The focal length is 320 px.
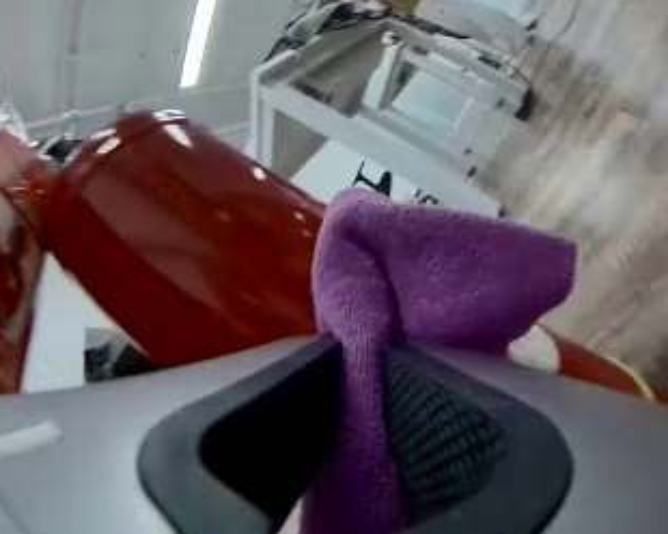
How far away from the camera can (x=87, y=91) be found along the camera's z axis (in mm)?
2546

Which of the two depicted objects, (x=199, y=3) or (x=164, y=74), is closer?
(x=199, y=3)

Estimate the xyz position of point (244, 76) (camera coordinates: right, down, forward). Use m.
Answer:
(-1.448, -2.840, 4.385)

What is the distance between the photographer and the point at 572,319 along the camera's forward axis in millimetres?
328

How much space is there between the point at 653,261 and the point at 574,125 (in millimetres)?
433

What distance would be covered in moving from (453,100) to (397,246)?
5870 mm

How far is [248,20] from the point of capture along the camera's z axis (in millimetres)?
3639

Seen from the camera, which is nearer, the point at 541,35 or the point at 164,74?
the point at 541,35

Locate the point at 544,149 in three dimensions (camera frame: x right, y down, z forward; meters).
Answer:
(0.481, -0.247, 0.624)

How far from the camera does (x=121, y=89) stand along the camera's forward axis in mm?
2884

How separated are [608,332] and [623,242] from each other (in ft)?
0.342

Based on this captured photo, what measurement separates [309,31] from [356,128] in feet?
1.010

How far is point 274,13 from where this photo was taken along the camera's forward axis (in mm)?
3932

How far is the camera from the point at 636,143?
299 millimetres

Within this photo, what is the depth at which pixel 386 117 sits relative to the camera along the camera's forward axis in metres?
1.517

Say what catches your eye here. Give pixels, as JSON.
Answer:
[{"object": "purple cloth", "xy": [423, 283]}]

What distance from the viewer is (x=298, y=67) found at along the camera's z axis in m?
0.821

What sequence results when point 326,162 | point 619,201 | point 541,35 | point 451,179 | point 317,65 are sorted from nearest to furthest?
point 619,201 → point 451,179 → point 317,65 → point 541,35 → point 326,162
